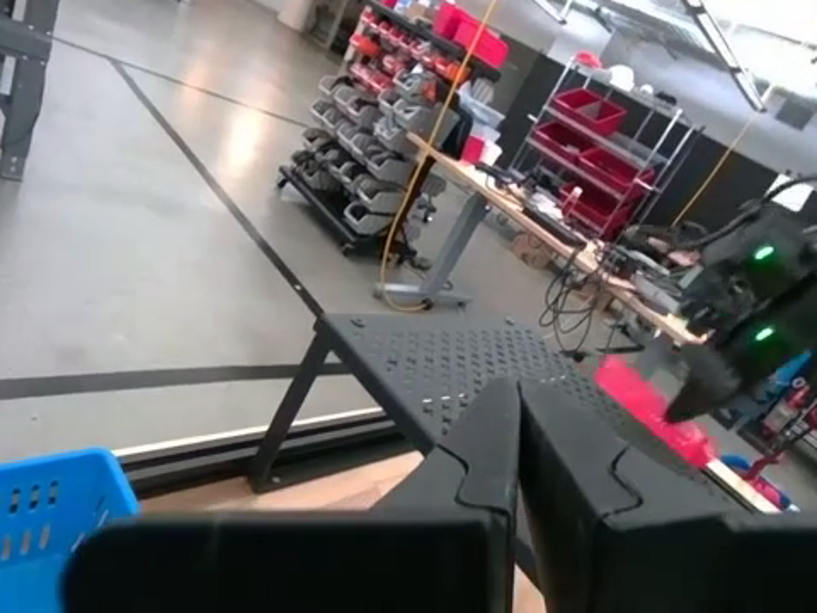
(1) Give the lateral move that would center the gripper on the blue basket located at column 7, row 516.
Solution: The side-to-side move that centers the gripper on the blue basket located at column 7, row 516 is 21.3 cm left.
(2) How far forward until the jaws are level with the blue basket located at column 7, row 516?
Solution: Along where the gripper points, the separation between its tips and the blue basket located at column 7, row 516 is 9.8 cm.
